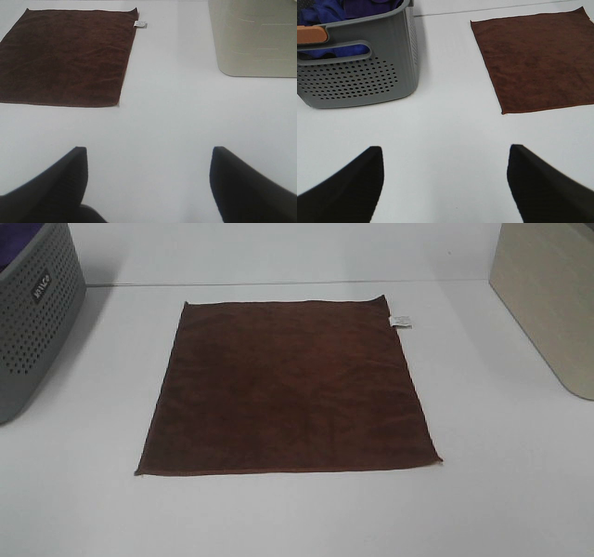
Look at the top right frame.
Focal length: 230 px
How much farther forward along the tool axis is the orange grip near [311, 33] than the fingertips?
0.226 meters
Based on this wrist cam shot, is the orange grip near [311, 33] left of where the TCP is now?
Yes
